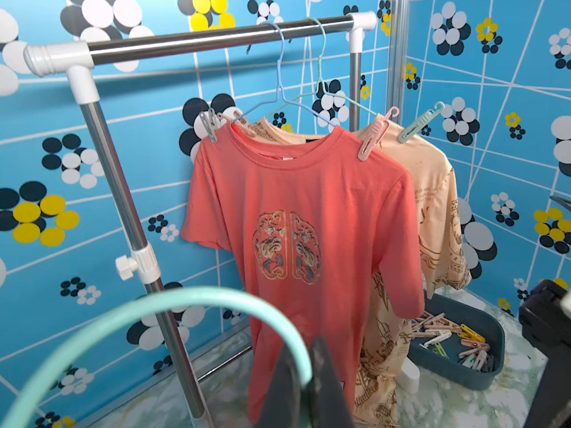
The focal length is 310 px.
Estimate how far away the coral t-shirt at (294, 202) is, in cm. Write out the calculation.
Real size ≈ 41.1 cm
Edges: (221, 129), (408, 318)
Apparent size = √((408 − 221)² + (318 − 129)²) = 266 px
Distance = focal length × real size ÷ apparent size = 310 × 41.1 ÷ 266 = 47.9 cm
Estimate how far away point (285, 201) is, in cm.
52.1
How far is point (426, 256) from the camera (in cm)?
49.0
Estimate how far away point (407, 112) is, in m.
0.943
